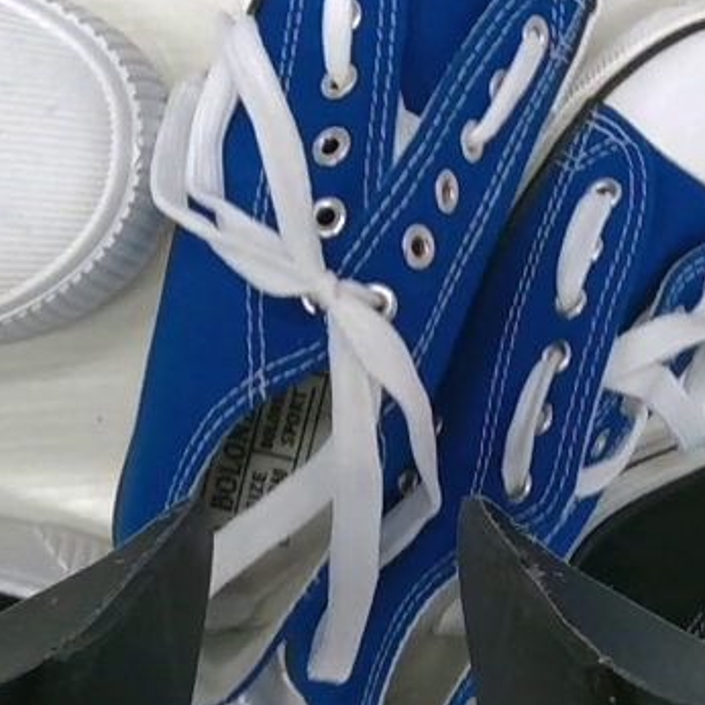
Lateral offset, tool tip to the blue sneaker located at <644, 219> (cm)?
right 8.2cm
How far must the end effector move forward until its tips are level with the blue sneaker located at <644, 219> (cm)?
9.6cm
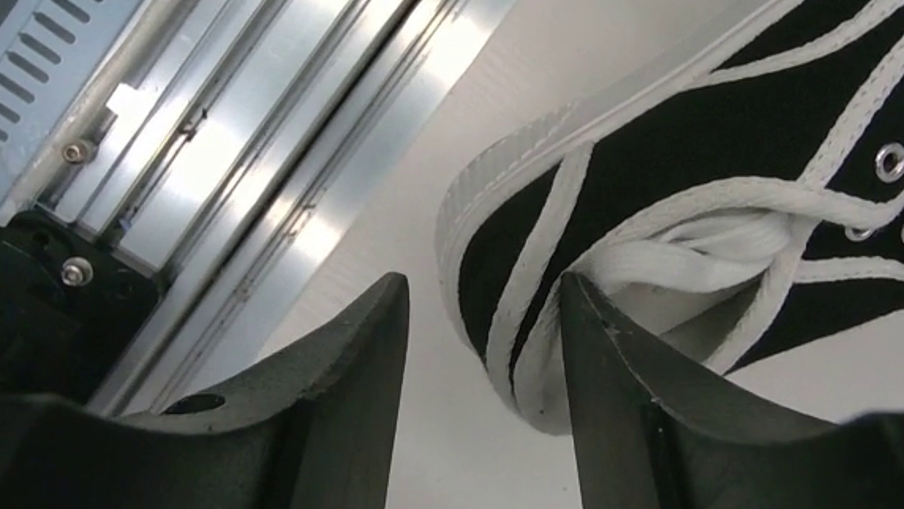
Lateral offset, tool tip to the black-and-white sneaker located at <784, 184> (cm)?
right 6.6cm
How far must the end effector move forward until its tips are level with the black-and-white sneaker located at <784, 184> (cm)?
0.9cm
